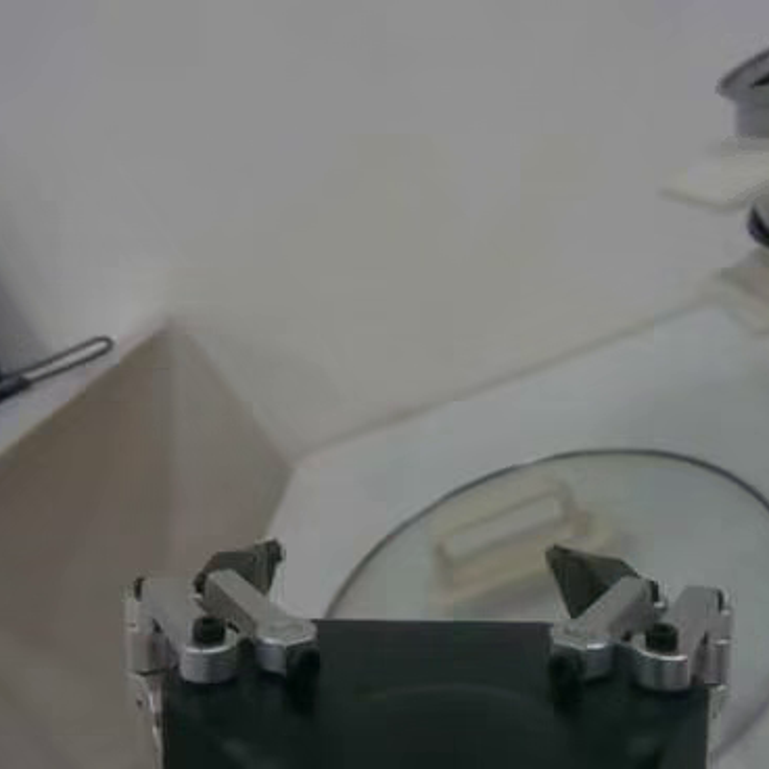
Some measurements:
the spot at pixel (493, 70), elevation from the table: 26.6 centimetres
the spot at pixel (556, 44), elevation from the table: 26.4 centimetres
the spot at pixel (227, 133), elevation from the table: 31.7 centimetres
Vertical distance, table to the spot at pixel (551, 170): 17.0 centimetres
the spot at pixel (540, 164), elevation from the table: 17.8 centimetres
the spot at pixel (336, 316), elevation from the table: 12.1 centimetres
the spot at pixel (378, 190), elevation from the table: 21.4 centimetres
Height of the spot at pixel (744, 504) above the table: 0.0 centimetres
